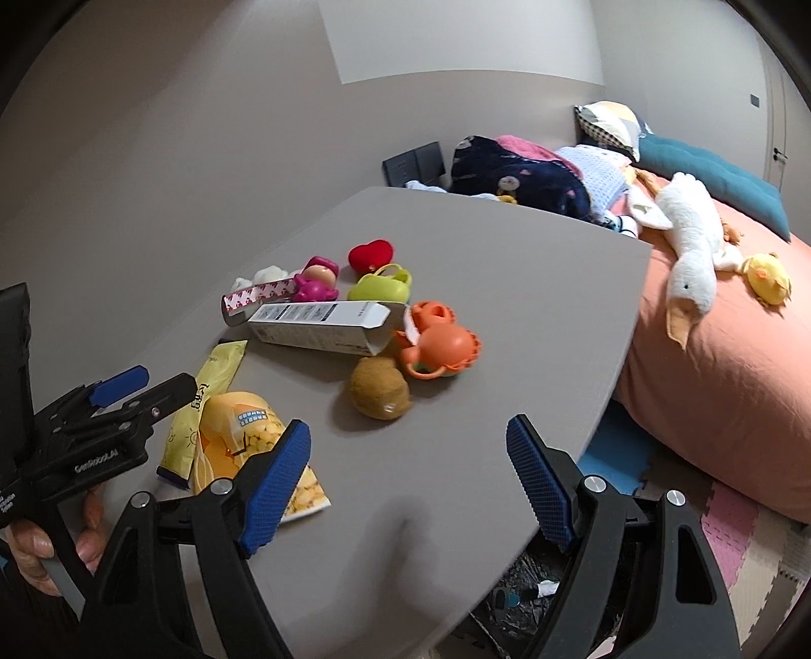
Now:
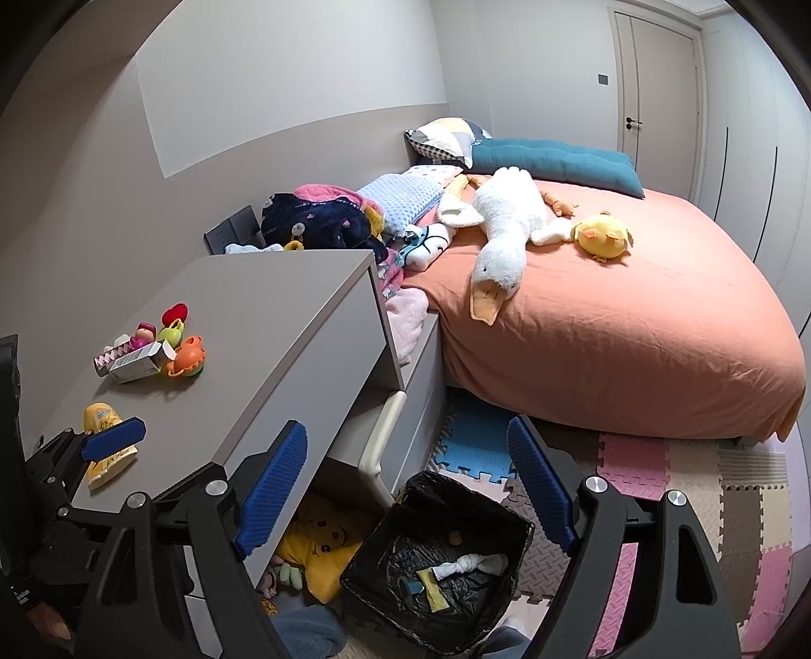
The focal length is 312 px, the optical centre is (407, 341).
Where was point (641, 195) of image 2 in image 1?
[788, 239]
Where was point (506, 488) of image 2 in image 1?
hidden
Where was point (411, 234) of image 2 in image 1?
[608, 221]
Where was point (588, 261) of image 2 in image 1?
[754, 301]
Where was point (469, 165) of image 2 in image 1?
[637, 158]
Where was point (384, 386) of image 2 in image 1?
hidden
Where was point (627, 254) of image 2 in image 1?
[783, 304]
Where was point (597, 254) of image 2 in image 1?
[762, 297]
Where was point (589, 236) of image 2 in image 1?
[760, 276]
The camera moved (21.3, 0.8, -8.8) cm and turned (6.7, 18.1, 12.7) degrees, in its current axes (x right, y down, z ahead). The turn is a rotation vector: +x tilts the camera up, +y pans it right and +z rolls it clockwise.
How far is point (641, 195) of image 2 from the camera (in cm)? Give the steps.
Same point in image 1: (788, 239)
Lens distortion: too large to triangulate
Depth by eye ≈ 129.6 cm
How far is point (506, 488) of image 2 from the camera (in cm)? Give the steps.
Same point in image 1: hidden, so can't triangulate
Depth by eye ≈ 85.9 cm
